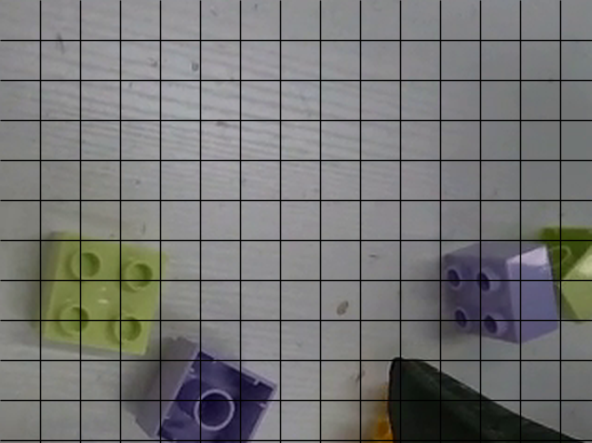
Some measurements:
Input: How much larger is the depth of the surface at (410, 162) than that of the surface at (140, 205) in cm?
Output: Looks like 4.8cm.
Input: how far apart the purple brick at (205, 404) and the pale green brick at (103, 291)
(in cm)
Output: Around 5.3cm, point to point.
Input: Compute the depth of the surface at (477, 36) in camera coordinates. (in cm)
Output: The surface at (477, 36) sits about 29.2cm away.
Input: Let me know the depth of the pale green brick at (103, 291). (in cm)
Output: Looks like 20.5cm.
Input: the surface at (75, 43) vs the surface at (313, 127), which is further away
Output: It would be the surface at (313, 127).
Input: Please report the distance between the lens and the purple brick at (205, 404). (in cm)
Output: Looks like 22.9cm.
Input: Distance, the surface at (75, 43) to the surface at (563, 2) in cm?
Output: Approximately 19.6cm.
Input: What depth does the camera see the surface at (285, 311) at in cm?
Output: Close to 25.6cm.
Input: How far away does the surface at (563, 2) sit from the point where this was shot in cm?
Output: The camera is 31.1cm from the surface at (563, 2).
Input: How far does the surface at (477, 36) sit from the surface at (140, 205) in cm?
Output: 14.6cm or so.
